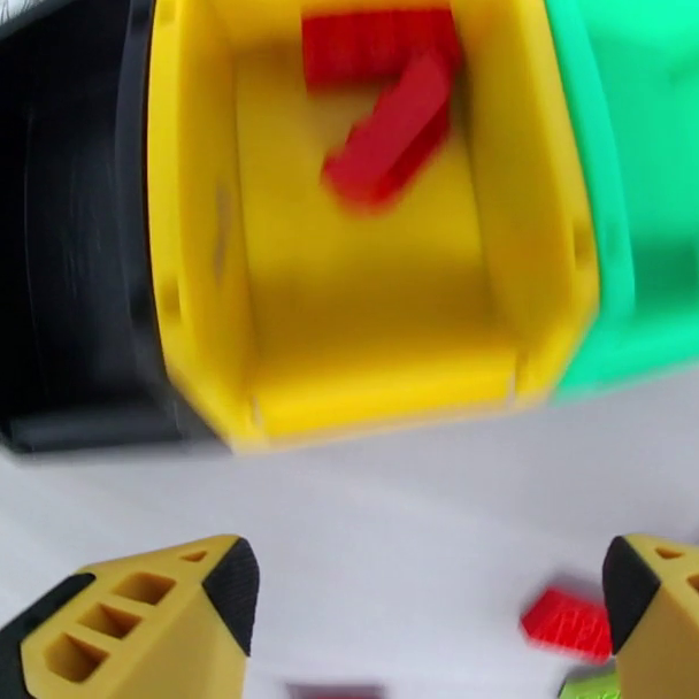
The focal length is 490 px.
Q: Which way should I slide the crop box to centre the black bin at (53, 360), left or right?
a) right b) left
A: b
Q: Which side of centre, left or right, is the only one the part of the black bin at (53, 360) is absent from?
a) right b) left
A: a
